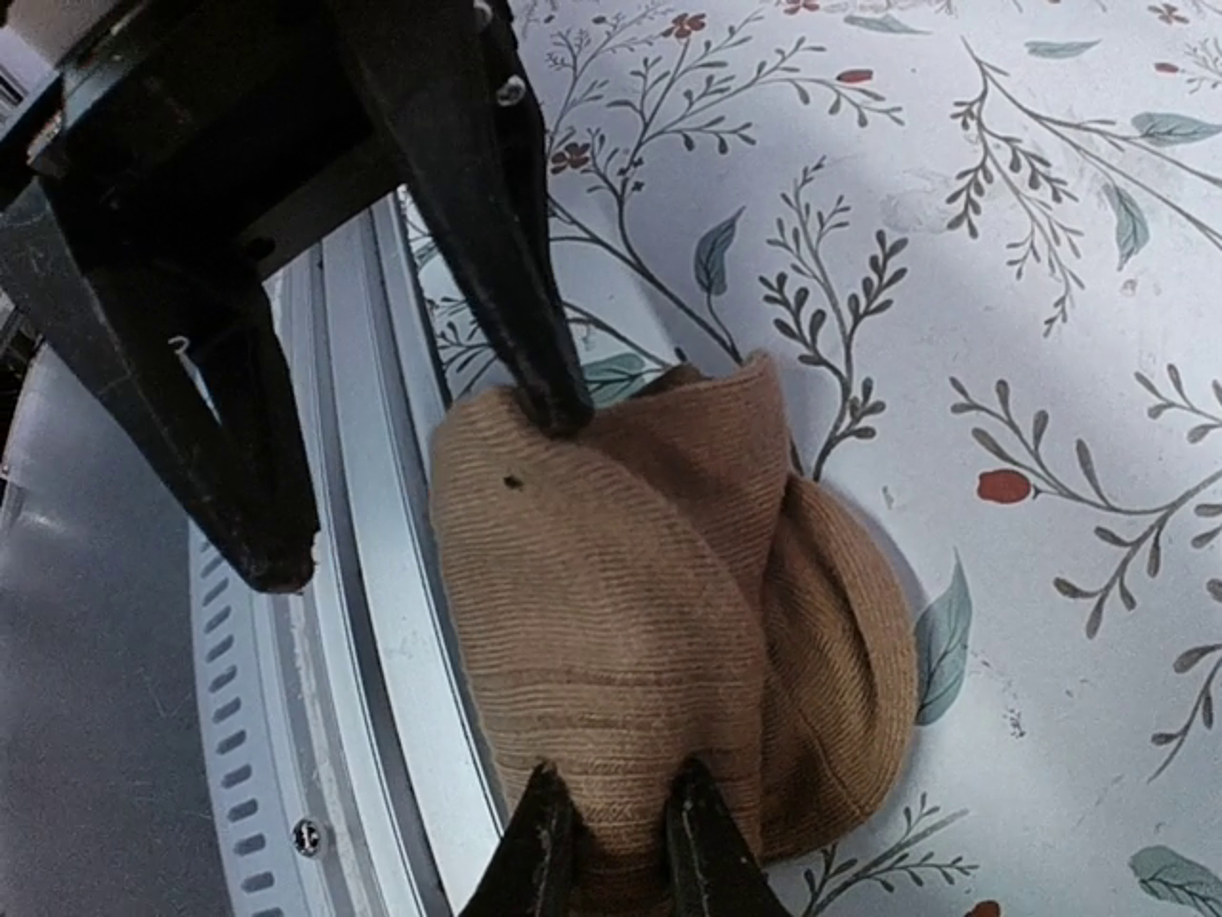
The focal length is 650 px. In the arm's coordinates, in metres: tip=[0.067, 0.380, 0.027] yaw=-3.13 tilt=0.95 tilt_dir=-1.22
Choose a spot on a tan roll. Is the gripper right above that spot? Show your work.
Tan roll: pixel (650, 595)
Where the gripper would land: (623, 787)
Gap right in the image ≈ 0.013 m
Gap up in the image ≈ 0.027 m
Image right, in the arm's axes = (cos(yaw), sin(yaw)) = (cos(-3.13), sin(-3.13)) = (-1.000, -0.012)
Image up, in the arm's axes = (-sin(yaw), cos(yaw)) = (0.012, -1.000)
Move = gap right × image right + gap up × image up = 0.013 × (-1.000, -0.012) + 0.027 × (0.012, -1.000) = (-0.013, -0.027) m
Target = tip + move = (0.067, 0.380) + (-0.013, -0.027) = (0.054, 0.353) m
Distance to move = √((-0.013)² + (-0.027)²) = 0.030 m
Lined up (within 0.02 m)? 0.030 ≥ 0.02, so no
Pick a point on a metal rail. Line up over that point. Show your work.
Metal rail: pixel (354, 633)
Where the gripper would land: (623, 787)
Gap right in the image ≈ -0.091 m
Gap up in the image ≈ 0.034 m
Image right, in the arm's axes = (cos(yaw), sin(yaw)) = (cos(-3.13), sin(-3.13)) = (-1.000, -0.012)
Image up, in the arm's axes = (-sin(yaw), cos(yaw)) = (0.012, -1.000)
Move = gap right × image right + gap up × image up = -0.091 × (-1.000, -0.012) + 0.034 × (0.012, -1.000) = (0.091, -0.033) m
Target = tip + move = (0.067, 0.380) + (0.091, -0.033) = (0.158, 0.347) m
Distance to move = √(0.091² + (-0.033)²) = 0.097 m
Lined up before moving (within 0.02 m)? 0.097 ≥ 0.02, so no
